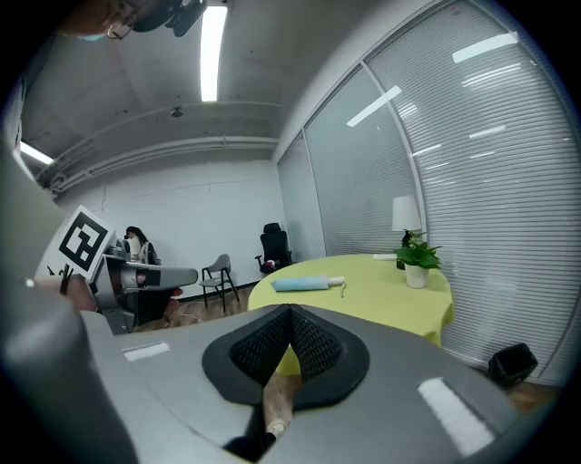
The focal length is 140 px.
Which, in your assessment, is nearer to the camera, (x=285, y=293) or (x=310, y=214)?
(x=285, y=293)

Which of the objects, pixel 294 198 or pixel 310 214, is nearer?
pixel 310 214

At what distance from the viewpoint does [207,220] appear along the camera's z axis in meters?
2.333

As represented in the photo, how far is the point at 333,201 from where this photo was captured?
1.415 metres

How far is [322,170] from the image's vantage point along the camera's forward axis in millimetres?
1471

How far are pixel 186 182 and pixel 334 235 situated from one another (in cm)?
277.5

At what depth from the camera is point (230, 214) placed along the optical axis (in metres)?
2.489

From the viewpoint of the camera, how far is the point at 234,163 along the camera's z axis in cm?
252.9

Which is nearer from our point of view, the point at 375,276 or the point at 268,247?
the point at 375,276

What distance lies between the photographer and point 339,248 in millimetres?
1444

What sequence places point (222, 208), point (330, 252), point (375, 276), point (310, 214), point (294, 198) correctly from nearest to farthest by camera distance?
point (375, 276) < point (330, 252) < point (310, 214) < point (294, 198) < point (222, 208)

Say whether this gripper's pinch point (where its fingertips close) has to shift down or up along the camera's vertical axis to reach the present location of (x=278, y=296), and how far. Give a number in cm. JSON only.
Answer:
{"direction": "down", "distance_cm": 24.0}

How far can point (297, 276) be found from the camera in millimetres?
827

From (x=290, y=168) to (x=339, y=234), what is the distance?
4.668 ft

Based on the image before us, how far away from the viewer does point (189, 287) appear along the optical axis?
2084mm

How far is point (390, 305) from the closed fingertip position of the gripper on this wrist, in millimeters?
466

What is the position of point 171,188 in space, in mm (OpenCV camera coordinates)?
(-2296, -871, 2064)

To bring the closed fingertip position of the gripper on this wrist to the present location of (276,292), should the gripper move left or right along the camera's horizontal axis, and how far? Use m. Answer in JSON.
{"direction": "left", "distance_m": 0.065}

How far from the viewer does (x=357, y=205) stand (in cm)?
114.5

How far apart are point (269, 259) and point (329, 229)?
1.470 meters

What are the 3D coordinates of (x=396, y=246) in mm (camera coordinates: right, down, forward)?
(776, 100, 865)

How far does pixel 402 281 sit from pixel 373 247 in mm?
608

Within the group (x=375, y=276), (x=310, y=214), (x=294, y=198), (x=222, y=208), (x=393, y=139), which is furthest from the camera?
(x=222, y=208)

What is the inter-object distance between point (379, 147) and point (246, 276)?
2.781 m

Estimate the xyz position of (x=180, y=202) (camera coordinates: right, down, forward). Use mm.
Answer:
(-2083, -582, 2139)

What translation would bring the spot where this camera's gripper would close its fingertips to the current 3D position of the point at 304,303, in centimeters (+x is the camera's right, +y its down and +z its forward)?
(6.1, 22.5, 40.3)

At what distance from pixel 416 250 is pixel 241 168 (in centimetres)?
299.0
